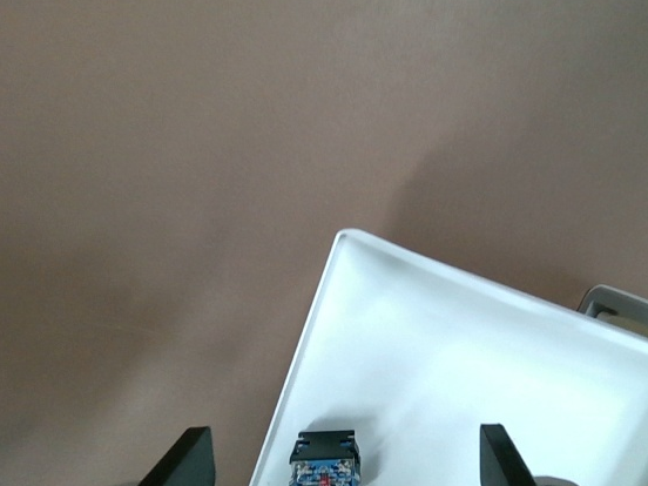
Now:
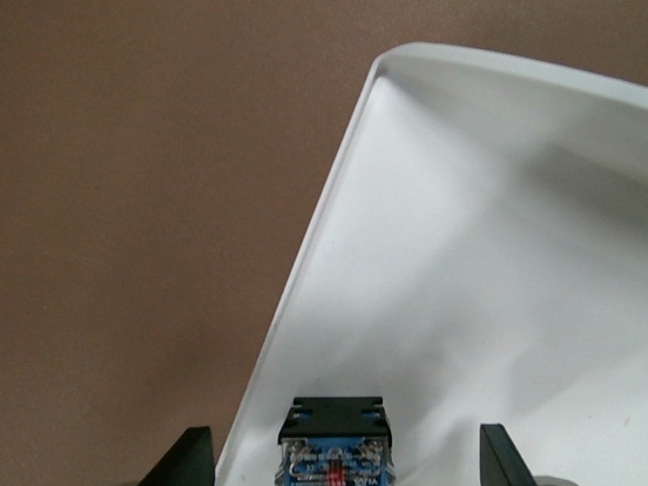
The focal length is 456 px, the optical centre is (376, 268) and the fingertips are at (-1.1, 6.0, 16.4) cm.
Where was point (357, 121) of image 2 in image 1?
[330, 265]
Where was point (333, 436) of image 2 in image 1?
[322, 459]
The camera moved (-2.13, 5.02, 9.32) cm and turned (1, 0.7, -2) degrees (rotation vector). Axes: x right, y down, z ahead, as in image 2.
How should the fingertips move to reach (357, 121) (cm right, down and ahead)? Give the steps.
Match in image 1: (330, 265)
Lens distortion: small
Without the rotation = (330, 265) rotated by (-1, -0.7, 2) degrees = (324, 271)
Disparity in y = 271 - 121 = 150 px
Pixels from centre = 271 - 268 = 3 px
Depth = (focal length * move down - pixels from centre * move ahead) / disparity = (456 * 5.02 - 3 * 9.32) / 150 = (2289.12 - 27.96) / 150 = 2261.16 / 150 = 15.1 cm
Right of the camera = (x - centre x) * depth / focal length = (357 - 376) * 15.1 / 456 = -0.6 cm
Down from the camera = (y - centre y) * depth / focal length = (121 - 268) * 15.1 / 456 = -4.9 cm
Offset = (right, down, depth) - fingertips = (-0.6, -4.9, 15.1) - (-1.1, 6.0, 16.4) = (0.5, -10.9, -1.3) cm
Between the fingers? no
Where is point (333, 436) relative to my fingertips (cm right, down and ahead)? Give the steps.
Match in image 1: (322, 459)
Lens distortion: small
Without the rotation = (322, 459) rotated by (-1, -0.7, 2) degrees = (309, 467)
Disparity in y = 467 - 436 = 31 px
Pixels from centre = 467 - 268 = 199 px
Depth = (focal length * move down - pixels from centre * move ahead) / disparity = (456 * 5.02 - 199 * 9.32) / 31 = (2289.12 - 1854.68) / 31 = 434.44 / 31 = 14.0 cm
Right of the camera = (x - centre x) * depth / focal length = (333 - 376) * 14.0 / 456 = -1.3 cm
Down from the camera = (y - centre y) * depth / focal length = (436 - 268) * 14.0 / 456 = 5.2 cm
Offset = (right, down, depth) - fingertips = (-1.3, 5.2, 14.0) - (-1.1, 6.0, 16.4) = (-0.2, -0.8, -2.4) cm
Between the fingers? yes
